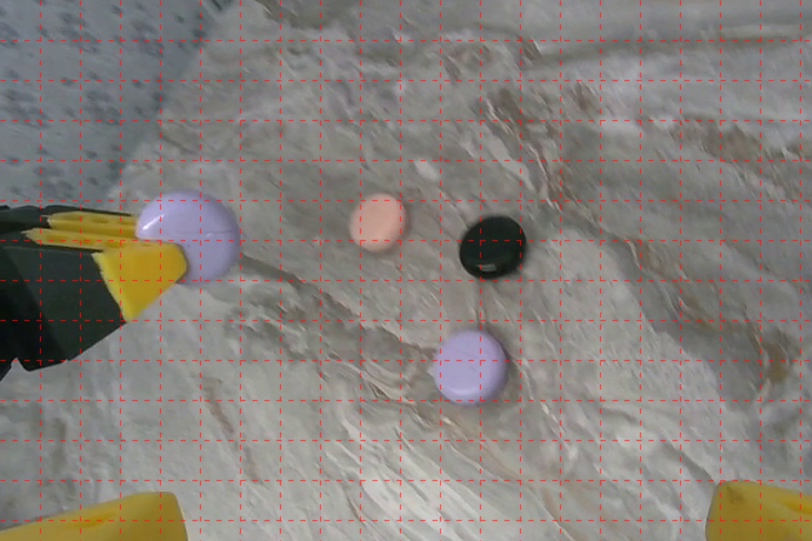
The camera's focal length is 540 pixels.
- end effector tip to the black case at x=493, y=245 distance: 292 millimetres
